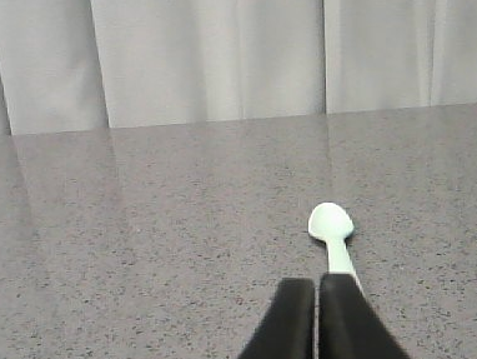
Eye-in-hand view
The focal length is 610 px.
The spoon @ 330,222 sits 447 mm from the camera.
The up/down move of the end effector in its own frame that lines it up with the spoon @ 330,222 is 131 mm down.
